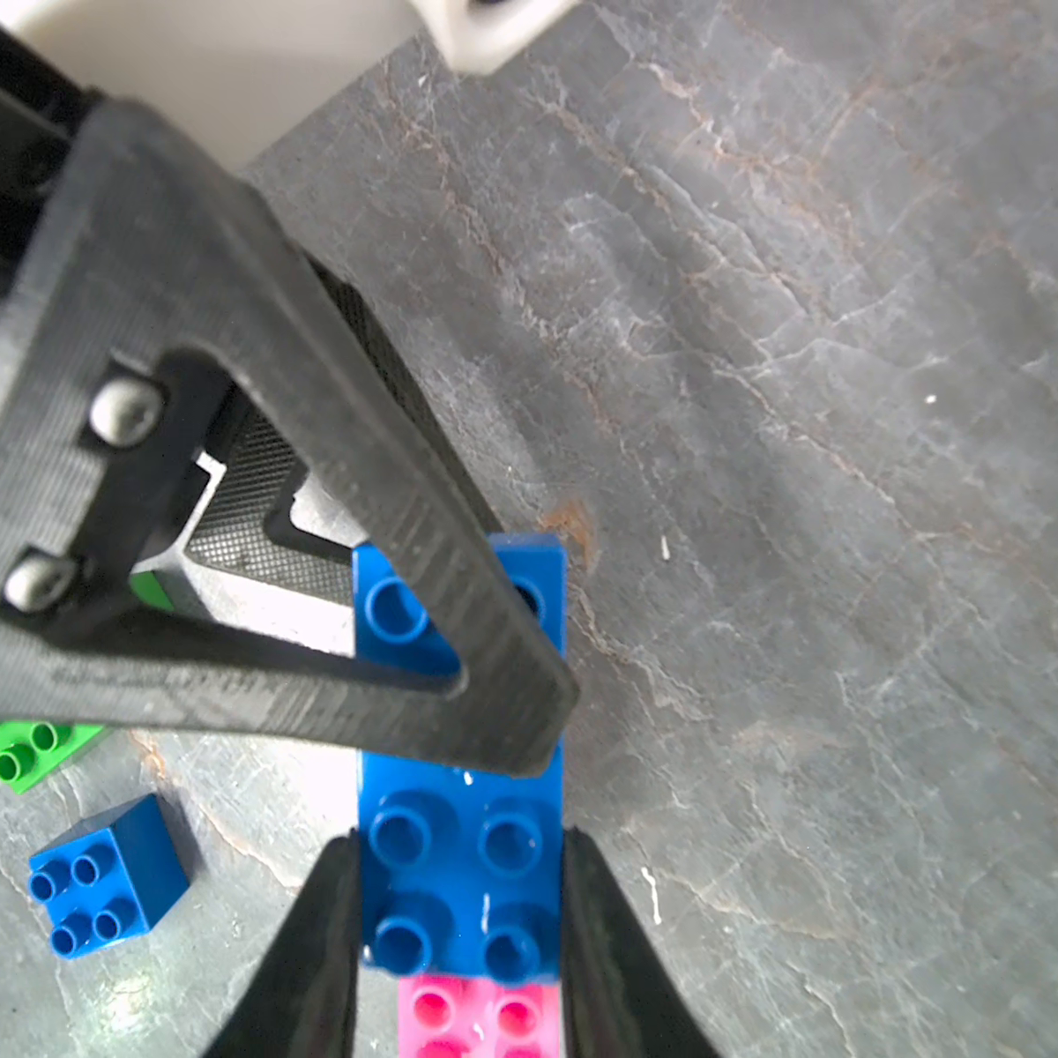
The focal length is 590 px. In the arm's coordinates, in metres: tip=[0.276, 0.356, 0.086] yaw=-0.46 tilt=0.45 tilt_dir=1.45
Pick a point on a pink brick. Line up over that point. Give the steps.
Pink brick: pixel (477, 1017)
Spot straight below the gripper: (464, 866)
Error right in the image ≈ 0.003 m
Error up in the image ≈ -0.021 m
Image right, in the arm's axes = (cos(yaw), sin(yaw)) = (cos(-0.46), sin(-0.46)) = (0.896, -0.444)
Image up, in the arm's axes = (-sin(yaw), cos(yaw)) = (0.444, 0.896)
Move = error right * image right + error up * image up = 0.003 * (0.896, -0.444) + (-0.021) * (0.444, 0.896) = (-0.007, -0.020) m
New position = tip + move = (0.276, 0.356) + (-0.007, -0.020) = (0.269, 0.336) m
Length of the move = sqrt((-0.007)^2 + (-0.020)^2) = 0.021 m
Lined up before moving (within 0.02 m)? 0.021 >= 0.02, so no
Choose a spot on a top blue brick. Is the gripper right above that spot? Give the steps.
Top blue brick: pixel (458, 879)
Spot straight below the gripper: (464, 866)
Error right in the image ≈ 0.000 m
Error up in the image ≈ 0.001 m
Image right, in the arm's axes = (cos(yaw), sin(yaw)) = (cos(-0.46), sin(-0.46)) = (0.896, -0.444)
Image up, in the arm's axes = (-sin(yaw), cos(yaw)) = (0.444, 0.896)
Move = error right * image right + error up * image up = 0.000 * (0.896, -0.444) + 0.001 * (0.444, 0.896) = (0.000, 0.001) m
New position = tip + move = (0.276, 0.356) + (0.000, 0.001) = (0.276, 0.357) m
Length of the move = sqrt(0.000^2 + 0.001^2) = 0.001 m
Lined up (within 0.02 m)? 0.001 < 0.02, so yes
